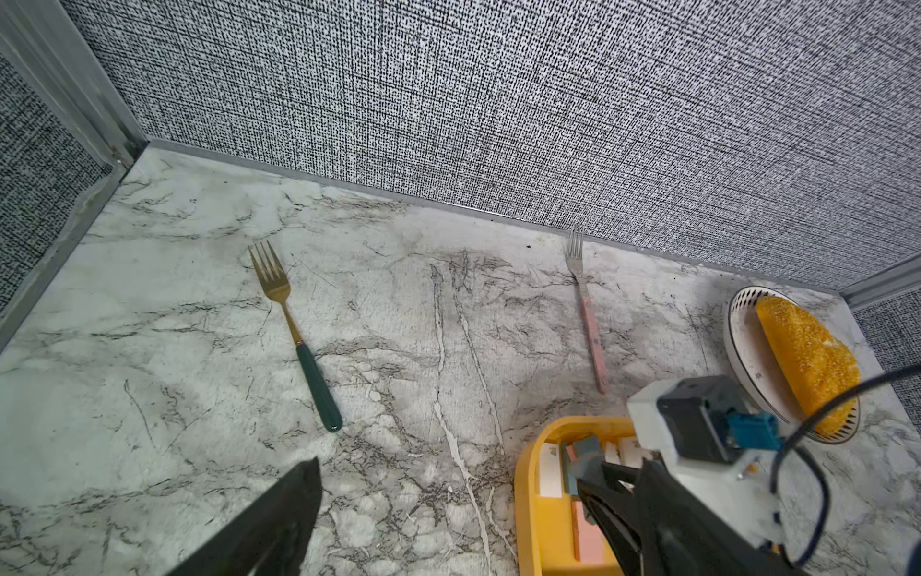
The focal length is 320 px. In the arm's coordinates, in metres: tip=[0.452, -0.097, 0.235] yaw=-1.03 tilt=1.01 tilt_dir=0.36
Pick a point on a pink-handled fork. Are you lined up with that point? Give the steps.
Pink-handled fork: pixel (573, 245)
Going straight down, the gripper lands at: (399, 484)
Error right in the image ≈ 0.212 m
Error up in the image ≈ 0.276 m
Image right, in the arm's axes = (cos(yaw), sin(yaw)) = (cos(-1.03), sin(-1.03)) = (0.515, -0.857)
Image up, in the arm's axes = (-sin(yaw), cos(yaw)) = (0.857, 0.515)
Move = error right × image right + error up × image up = 0.212 × (0.515, -0.857) + 0.276 × (0.857, 0.515) = (0.346, -0.040) m
Goal = tip + move = (0.452, -0.097) + (0.346, -0.040) = (0.798, -0.137) m
Distance to move = √(0.346² + (-0.040)²) = 0.348 m
Lined up (within 0.02 m)? 0.348 ≥ 0.02, so no
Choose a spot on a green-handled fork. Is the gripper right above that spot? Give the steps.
Green-handled fork: pixel (270, 270)
Going straight down, the gripper lands at: (399, 484)
Error right in the image ≈ -0.148 m
Error up in the image ≈ 0.177 m
Image right, in the arm's axes = (cos(yaw), sin(yaw)) = (cos(-1.03), sin(-1.03)) = (0.515, -0.857)
Image up, in the arm's axes = (-sin(yaw), cos(yaw)) = (0.857, 0.515)
Move = error right × image right + error up × image up = -0.148 × (0.515, -0.857) + 0.177 × (0.857, 0.515) = (0.075, 0.218) m
Goal = tip + move = (0.452, -0.097) + (0.075, 0.218) = (0.527, 0.121) m
Distance to move = √(0.075² + 0.218²) = 0.231 m
Lined up (within 0.02 m)? 0.231 ≥ 0.02, so no
